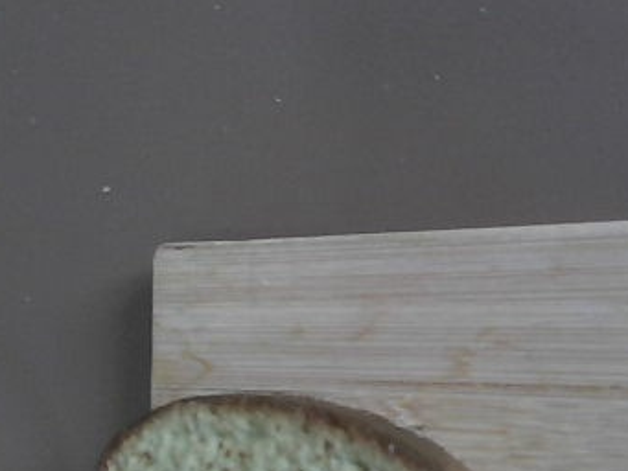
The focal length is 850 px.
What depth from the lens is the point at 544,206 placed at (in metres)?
0.22

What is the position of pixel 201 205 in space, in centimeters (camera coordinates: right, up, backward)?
(-3.4, 0.9, -26.3)

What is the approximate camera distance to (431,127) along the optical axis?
0.24m

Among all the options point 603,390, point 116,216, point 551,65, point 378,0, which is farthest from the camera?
point 116,216

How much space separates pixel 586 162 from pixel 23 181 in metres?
0.18

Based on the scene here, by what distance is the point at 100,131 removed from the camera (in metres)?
0.28

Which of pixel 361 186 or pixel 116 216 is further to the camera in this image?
pixel 116 216

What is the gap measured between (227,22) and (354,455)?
6.29 inches

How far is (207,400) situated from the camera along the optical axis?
17.4cm

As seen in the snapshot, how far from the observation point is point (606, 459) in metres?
0.18

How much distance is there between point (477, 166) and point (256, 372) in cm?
8.1

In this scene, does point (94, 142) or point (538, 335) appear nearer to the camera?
point (538, 335)

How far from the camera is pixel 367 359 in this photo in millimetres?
213

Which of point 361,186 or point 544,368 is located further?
point 361,186

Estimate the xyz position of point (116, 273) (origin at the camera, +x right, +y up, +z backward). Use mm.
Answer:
(-62, -12, -272)

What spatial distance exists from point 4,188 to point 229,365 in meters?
0.12

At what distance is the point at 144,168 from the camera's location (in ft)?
0.90

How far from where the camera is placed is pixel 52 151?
28.9cm

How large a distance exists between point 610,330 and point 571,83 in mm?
70

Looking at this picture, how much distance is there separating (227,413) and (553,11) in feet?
0.45

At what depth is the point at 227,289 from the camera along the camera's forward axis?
23.3 centimetres

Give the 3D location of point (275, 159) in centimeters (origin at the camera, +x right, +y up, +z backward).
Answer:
(-1.1, 2.2, -25.5)

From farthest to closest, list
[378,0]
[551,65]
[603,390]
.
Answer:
[378,0], [551,65], [603,390]
